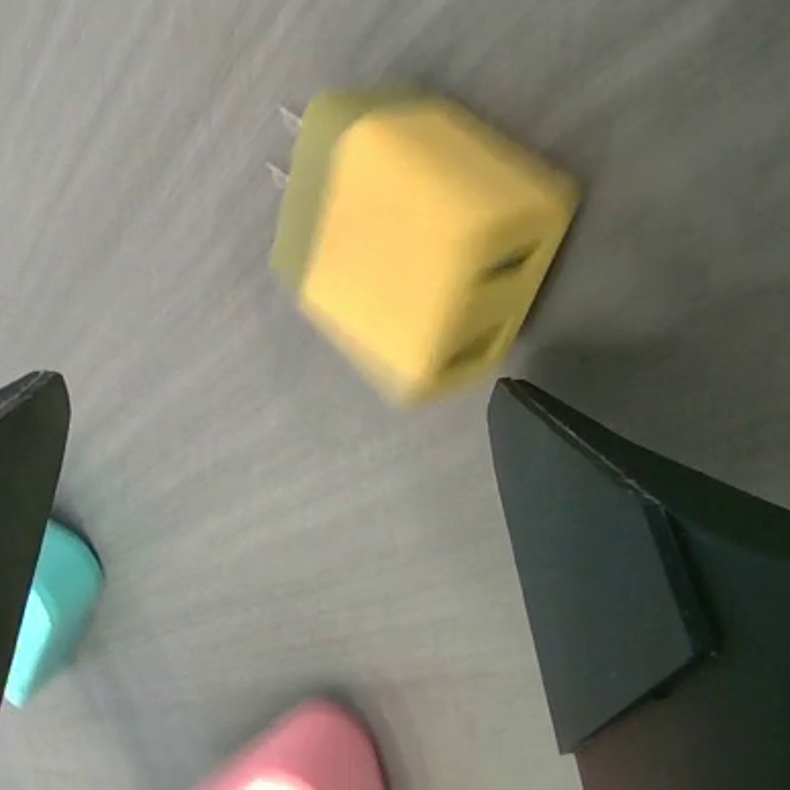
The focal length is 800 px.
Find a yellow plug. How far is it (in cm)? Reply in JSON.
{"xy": [427, 239], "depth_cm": 12.4}
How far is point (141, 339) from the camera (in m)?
0.263
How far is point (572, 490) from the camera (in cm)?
10.7
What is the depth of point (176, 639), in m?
0.310
